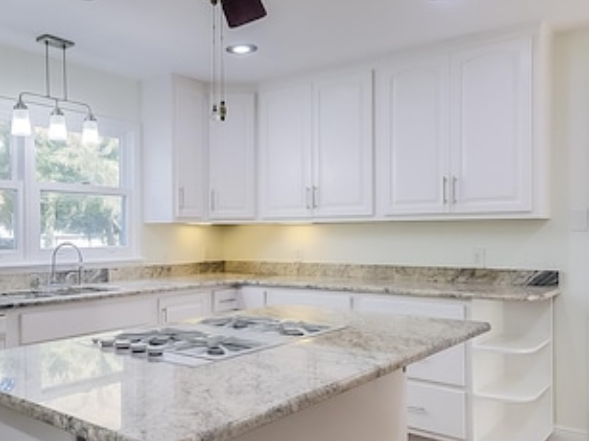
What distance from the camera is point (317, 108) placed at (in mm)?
4156

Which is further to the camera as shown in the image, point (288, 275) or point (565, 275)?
point (288, 275)

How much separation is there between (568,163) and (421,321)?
1.88 m

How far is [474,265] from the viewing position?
3.86 meters

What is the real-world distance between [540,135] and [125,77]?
2699 mm

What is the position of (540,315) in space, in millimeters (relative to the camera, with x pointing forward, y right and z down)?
(3584, 1395, 566)

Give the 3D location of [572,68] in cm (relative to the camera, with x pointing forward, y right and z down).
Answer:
(361, 154, -85)

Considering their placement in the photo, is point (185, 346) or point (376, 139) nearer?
point (185, 346)

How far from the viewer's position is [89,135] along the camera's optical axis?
127 inches

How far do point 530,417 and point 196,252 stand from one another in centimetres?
260

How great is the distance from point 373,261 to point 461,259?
596 mm

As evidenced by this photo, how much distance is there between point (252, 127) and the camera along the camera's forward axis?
443 centimetres

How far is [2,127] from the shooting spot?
10.7 feet

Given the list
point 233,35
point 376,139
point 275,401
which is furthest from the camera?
point 376,139

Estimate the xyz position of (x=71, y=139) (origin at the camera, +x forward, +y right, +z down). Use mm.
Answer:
(3698, -1518, -556)

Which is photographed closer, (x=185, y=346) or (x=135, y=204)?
(x=185, y=346)

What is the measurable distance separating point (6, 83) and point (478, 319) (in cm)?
305

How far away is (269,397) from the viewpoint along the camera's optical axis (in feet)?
3.79

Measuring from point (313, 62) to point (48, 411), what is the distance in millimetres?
3311

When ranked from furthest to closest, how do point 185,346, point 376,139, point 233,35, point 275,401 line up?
point 376,139, point 233,35, point 185,346, point 275,401

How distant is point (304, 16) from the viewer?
122 inches

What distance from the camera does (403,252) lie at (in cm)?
411

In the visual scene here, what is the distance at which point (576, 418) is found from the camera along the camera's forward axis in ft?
11.7
